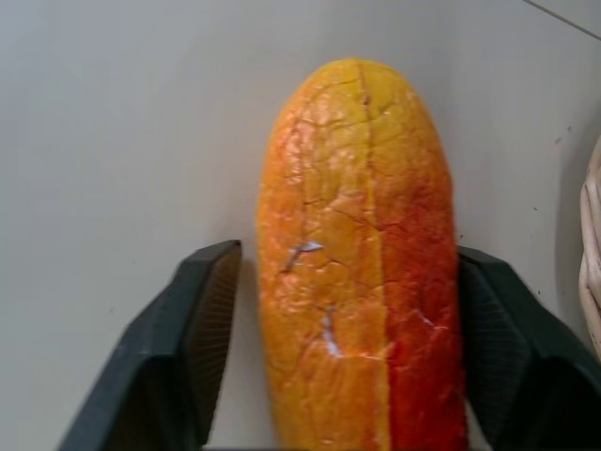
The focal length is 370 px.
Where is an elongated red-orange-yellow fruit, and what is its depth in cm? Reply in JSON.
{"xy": [358, 254], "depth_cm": 6.8}
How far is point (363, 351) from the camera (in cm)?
6.4
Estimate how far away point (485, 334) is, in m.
0.069
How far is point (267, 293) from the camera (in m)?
0.075
